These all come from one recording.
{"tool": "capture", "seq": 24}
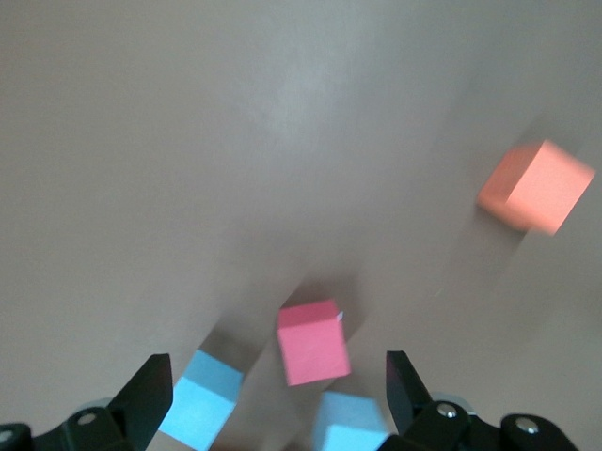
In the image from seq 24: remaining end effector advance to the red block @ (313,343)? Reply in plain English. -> The red block @ (313,343): 17.7 cm.
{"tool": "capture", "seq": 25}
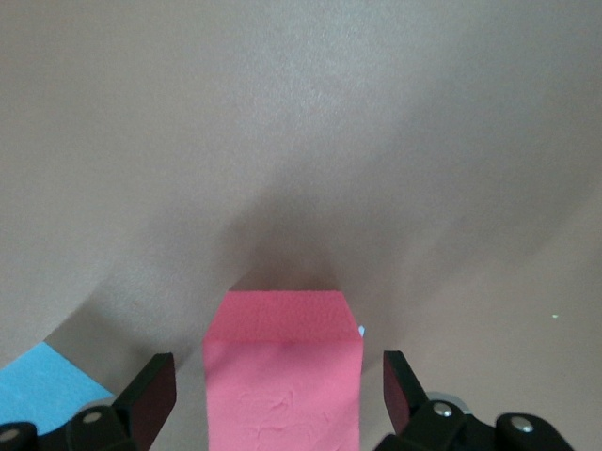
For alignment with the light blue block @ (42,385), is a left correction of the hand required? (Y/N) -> Y
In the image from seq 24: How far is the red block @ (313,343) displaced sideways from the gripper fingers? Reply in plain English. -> I'd say 2.2 cm to the right.
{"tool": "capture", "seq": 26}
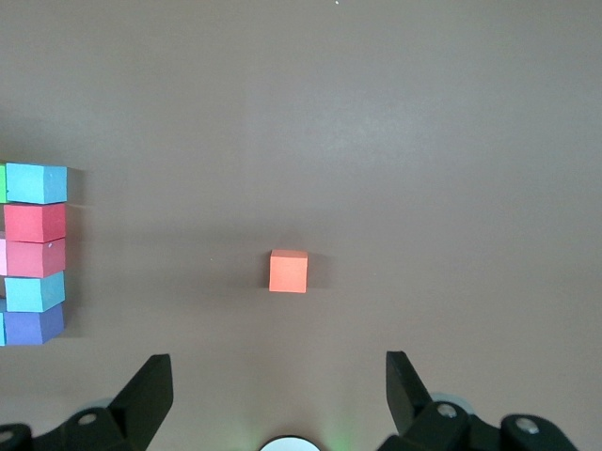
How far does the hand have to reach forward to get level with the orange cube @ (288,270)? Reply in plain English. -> The orange cube @ (288,270) is 43.8 cm ahead.
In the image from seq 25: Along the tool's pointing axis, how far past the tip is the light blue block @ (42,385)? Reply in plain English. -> Around 0.7 cm forward.
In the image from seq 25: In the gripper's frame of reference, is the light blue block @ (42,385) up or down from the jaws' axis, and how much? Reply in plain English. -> Offset is 1.7 cm down.
